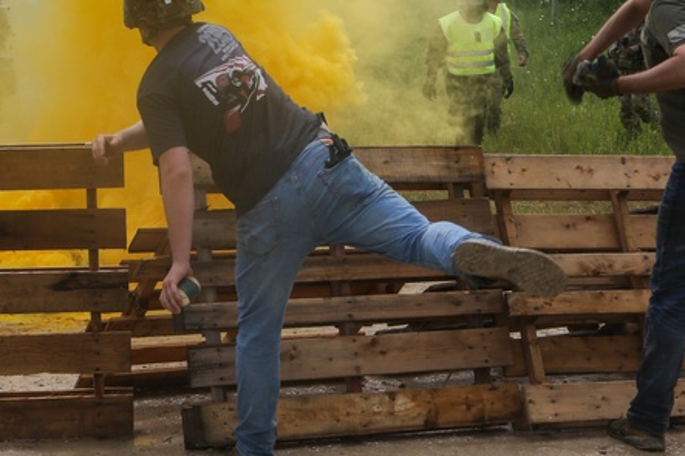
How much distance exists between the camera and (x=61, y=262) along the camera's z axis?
9733mm

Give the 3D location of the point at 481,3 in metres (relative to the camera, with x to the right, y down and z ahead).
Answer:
(1.33, -2.15, 11.90)

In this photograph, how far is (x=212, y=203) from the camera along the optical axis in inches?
418

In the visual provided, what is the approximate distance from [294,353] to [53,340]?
45.2 inches

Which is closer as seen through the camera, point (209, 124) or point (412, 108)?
point (209, 124)

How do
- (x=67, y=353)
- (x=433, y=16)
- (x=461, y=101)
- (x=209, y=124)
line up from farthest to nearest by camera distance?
(x=433, y=16)
(x=461, y=101)
(x=67, y=353)
(x=209, y=124)

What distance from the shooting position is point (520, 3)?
78.7ft

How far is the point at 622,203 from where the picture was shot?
639 cm

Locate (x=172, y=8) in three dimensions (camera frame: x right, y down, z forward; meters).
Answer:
(-0.69, -0.89, 4.93)

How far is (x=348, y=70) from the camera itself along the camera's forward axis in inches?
473

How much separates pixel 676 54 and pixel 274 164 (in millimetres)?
1596

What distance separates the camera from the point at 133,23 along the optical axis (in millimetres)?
4943

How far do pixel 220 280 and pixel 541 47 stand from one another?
13632 mm

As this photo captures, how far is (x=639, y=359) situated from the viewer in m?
6.22

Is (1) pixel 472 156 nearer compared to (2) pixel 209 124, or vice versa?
(2) pixel 209 124

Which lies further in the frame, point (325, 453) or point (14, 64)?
point (14, 64)

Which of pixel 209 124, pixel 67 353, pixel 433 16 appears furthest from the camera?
pixel 433 16

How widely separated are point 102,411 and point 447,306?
1.71 metres

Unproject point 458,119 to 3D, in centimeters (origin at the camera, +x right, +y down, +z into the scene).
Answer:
(117, -111, 1272)

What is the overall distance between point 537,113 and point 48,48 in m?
5.33

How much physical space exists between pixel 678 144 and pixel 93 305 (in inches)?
106

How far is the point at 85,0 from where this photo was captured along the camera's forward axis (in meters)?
11.7

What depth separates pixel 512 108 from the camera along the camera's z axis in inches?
555
